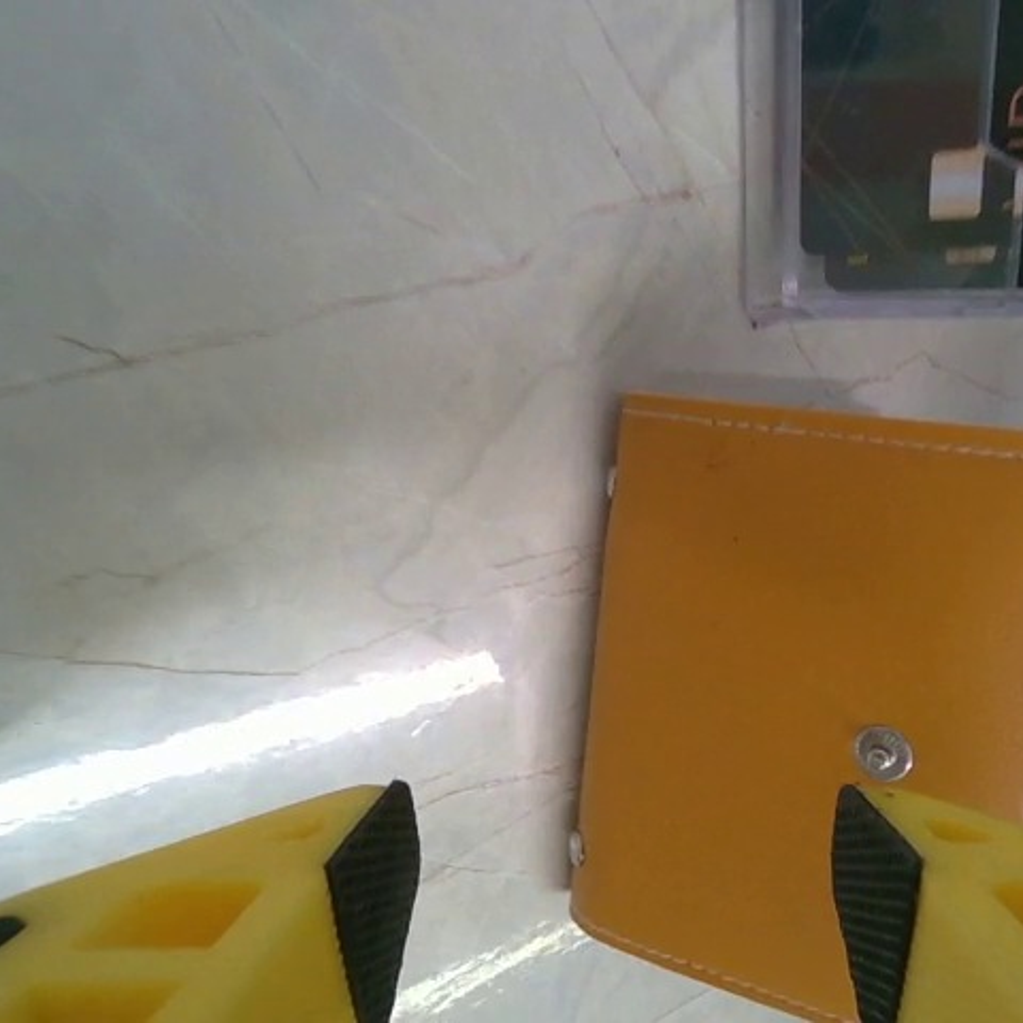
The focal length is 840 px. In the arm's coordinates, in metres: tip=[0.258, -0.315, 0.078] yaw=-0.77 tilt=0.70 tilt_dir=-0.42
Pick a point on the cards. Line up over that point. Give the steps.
Cards: pixel (1015, 139)
Where the gripper would land: (400, 664)
Offset right in the image: about 0.095 m
Offset up in the image: about 0.085 m
Image right, in the arm's axes = (cos(yaw), sin(yaw)) = (cos(-0.77), sin(-0.77)) = (0.718, -0.696)
Image up, in the arm's axes = (-sin(yaw), cos(yaw)) = (0.696, 0.718)
Move = offset right * image right + offset up * image up = 0.095 * (0.718, -0.696) + 0.085 * (0.696, 0.718) = (0.127, -0.005) m
Target = tip + move = (0.258, -0.315) + (0.127, -0.005) = (0.385, -0.320) m
Distance to move = sqrt(0.127^2 + (-0.005)^2) = 0.127 m
Lined up already (within 0.02 m)? 0.127 >= 0.02, so no
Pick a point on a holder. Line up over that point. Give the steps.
Holder: pixel (847, 685)
Where the gripper would land: (400, 664)
Offset right in the image: about 0.054 m
Offset up in the image: about -0.002 m
Image right, in the arm's axes = (cos(yaw), sin(yaw)) = (cos(-0.77), sin(-0.77)) = (0.718, -0.696)
Image up, in the arm's axes = (-sin(yaw), cos(yaw)) = (0.696, 0.718)
Move = offset right * image right + offset up * image up = 0.054 * (0.718, -0.696) + (-0.002) * (0.696, 0.718) = (0.037, -0.039) m
Target = tip + move = (0.258, -0.315) + (0.037, -0.039) = (0.295, -0.354) m
Distance to move = sqrt(0.037^2 + (-0.039)^2) = 0.054 m
Lined up already (within 0.02 m)? 0.054 >= 0.02, so no
